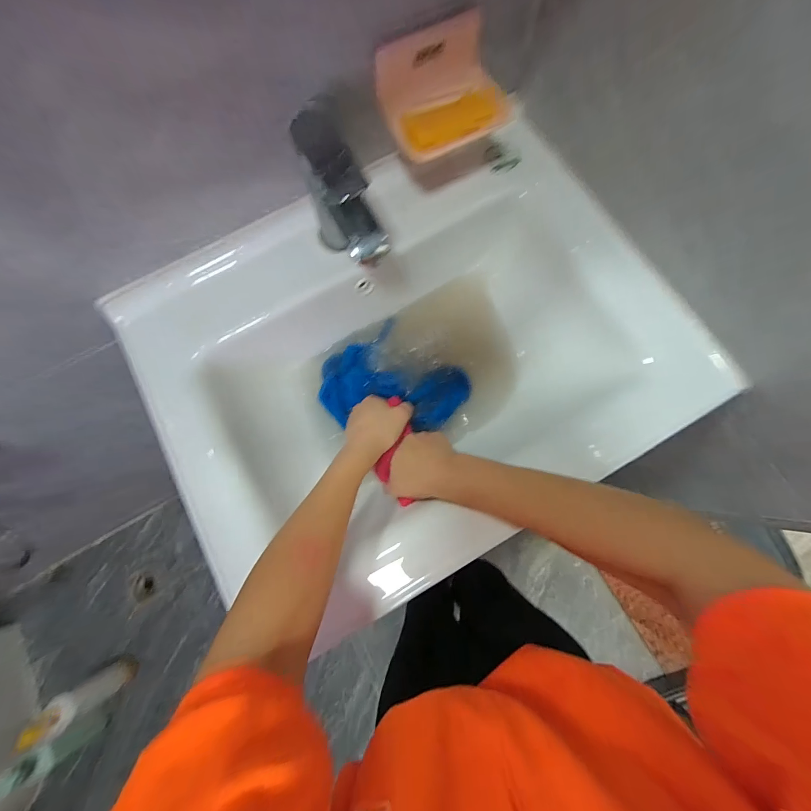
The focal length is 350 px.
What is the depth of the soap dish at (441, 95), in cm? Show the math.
Edges: (388, 127), (497, 84)
True size ≈ 12.5 cm
Size in pixels = √((497 − 388)² + (127 − 84)²) = 117 px
Depth = focal length × true size / size in pixels = 350 × 12.5 / 117 = 37.4 cm
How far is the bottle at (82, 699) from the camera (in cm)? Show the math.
Edges: (13, 750), (135, 662)
True size ≈ 41.9 cm
Size in pixels = √((135 − 13)² + (750 − 662)²) = 150 px
Depth = focal length × true size / size in pixels = 350 × 41.9 / 150 = 97.8 cm
